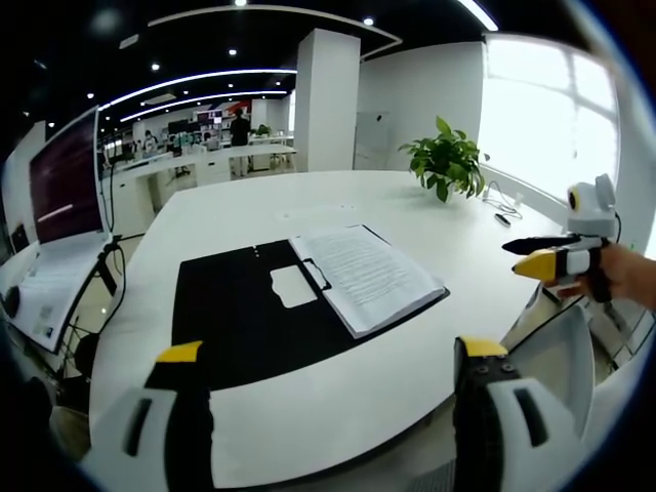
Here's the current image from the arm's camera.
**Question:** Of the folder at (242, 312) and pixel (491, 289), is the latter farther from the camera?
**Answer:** yes

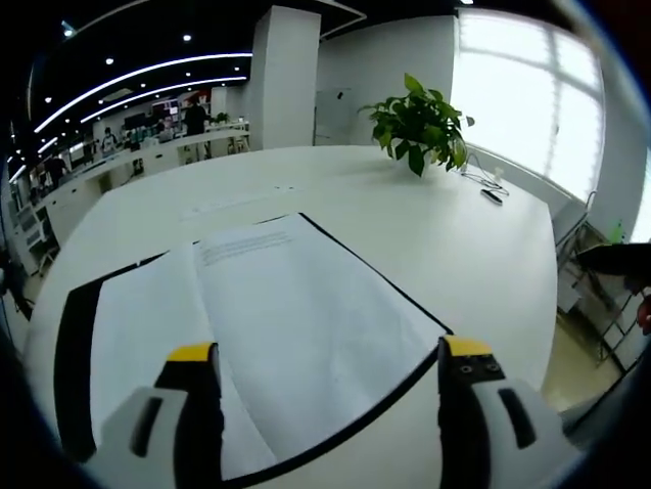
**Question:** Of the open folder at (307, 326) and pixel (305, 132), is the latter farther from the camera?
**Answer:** yes

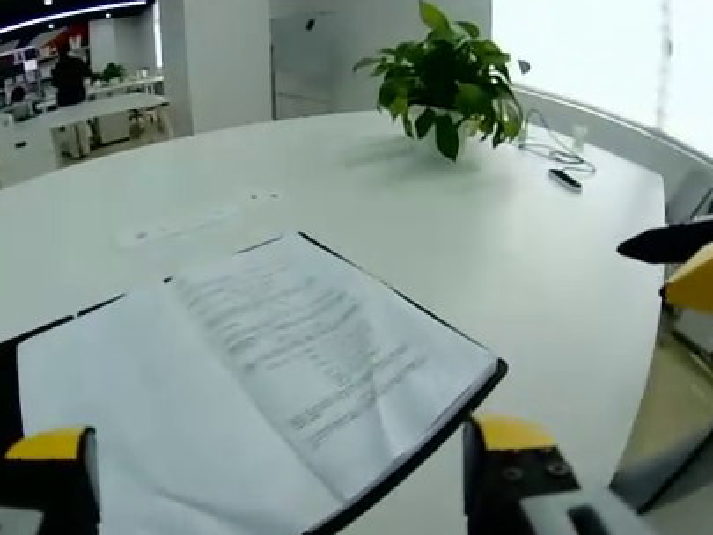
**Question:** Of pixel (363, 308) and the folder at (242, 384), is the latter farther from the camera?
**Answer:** no

